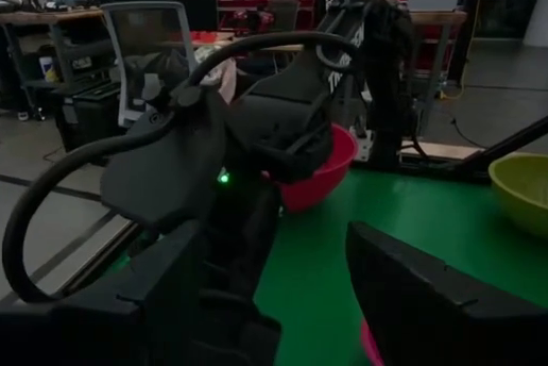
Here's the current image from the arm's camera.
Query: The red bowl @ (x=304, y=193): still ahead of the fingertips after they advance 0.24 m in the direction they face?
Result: Yes
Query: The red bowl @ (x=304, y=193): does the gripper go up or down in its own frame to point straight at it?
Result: Move down.
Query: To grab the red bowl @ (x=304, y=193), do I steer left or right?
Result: My answer: right.
